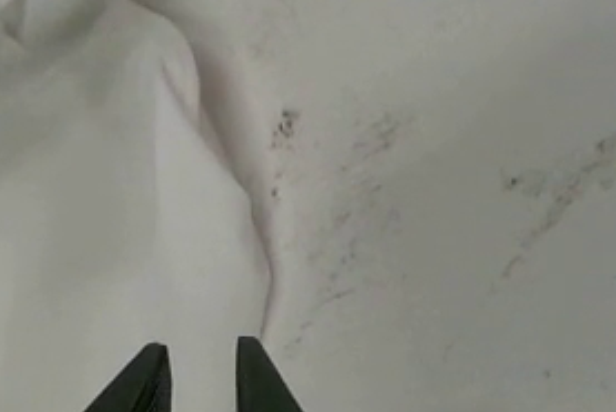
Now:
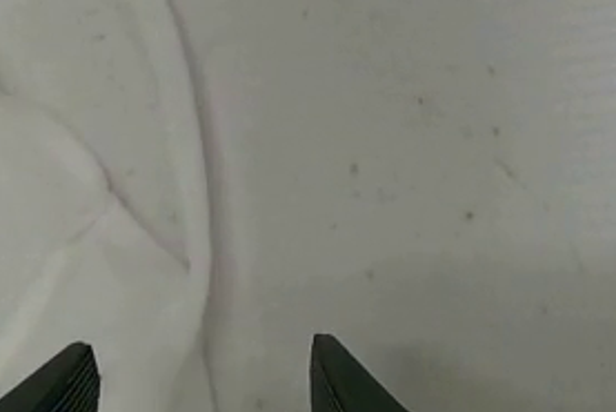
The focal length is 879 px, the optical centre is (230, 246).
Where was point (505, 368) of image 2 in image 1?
[199, 35]
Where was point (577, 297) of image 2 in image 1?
out of view
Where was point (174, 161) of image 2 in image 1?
[37, 0]
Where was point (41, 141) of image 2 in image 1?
out of view
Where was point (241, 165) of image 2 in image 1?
out of view
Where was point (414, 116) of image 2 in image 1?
out of view
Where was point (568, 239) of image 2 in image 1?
out of view
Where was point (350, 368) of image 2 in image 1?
on the gripper
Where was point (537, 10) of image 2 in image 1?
out of view
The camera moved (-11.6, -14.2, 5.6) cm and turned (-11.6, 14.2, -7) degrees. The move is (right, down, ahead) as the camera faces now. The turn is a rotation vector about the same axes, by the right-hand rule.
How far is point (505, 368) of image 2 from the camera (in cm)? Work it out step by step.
Same point in image 1: (199, 35)
Lens distortion: small
With the camera's turn undone = (199, 35) rotated by (11.6, -14.2, 7) degrees = (4, -196)
Parallax in y = -196 - 368 = -564 px
Pixels from centre = -196 - 246 = -442 px
Depth = (focal length * move down - pixels from centre * move ahead) / parallax = (879 * (-14.2) - (-442) * 5.6) / (-564) = (-12481.8 - (-2475.2)) / (-564) = -10006.6 / (-564) = 17.7 cm
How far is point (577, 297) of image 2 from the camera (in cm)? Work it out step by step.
Same point in image 1: out of view, so can't triangulate
Estimated depth: about 17.0 cm
